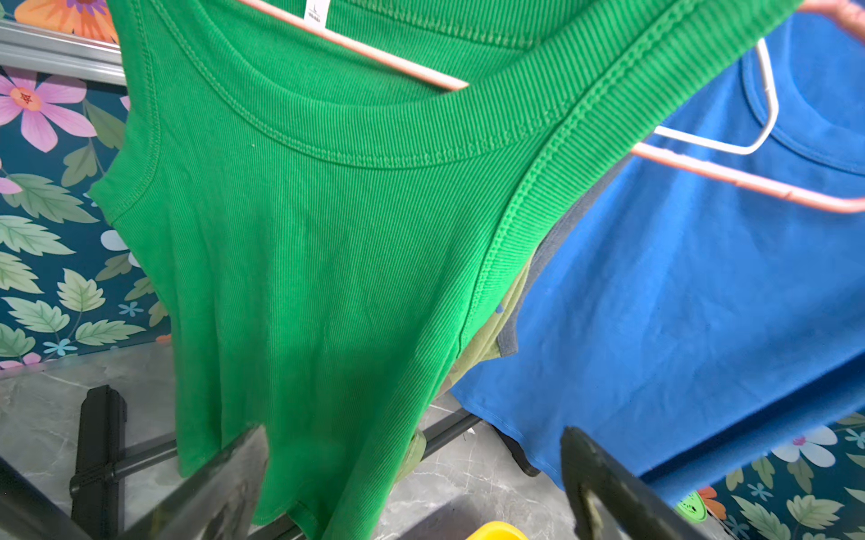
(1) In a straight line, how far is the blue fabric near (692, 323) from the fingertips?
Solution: Something like 309 millimeters.
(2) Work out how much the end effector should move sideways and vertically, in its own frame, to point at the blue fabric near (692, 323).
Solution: You'd move 251 millimeters right and 76 millimeters down.
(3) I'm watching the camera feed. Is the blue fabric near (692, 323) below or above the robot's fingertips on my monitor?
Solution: In the shot, the blue fabric near (692, 323) is above the robot's fingertips.
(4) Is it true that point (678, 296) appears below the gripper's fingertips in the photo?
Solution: No.
